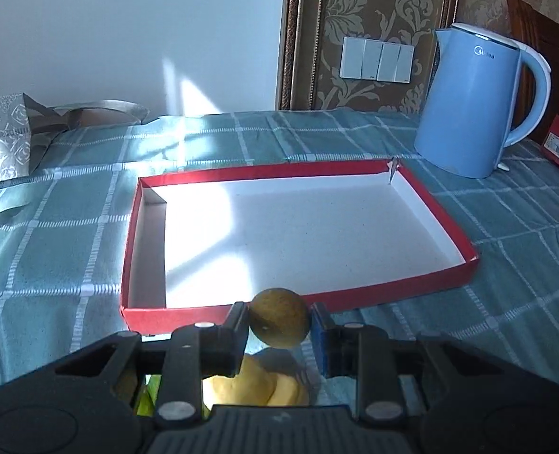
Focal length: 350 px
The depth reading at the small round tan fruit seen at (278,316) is 14.1 cm.
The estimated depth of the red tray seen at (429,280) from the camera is 28.5 cm.
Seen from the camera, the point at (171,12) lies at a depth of 57.7 cm.
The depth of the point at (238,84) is 71.1 cm.
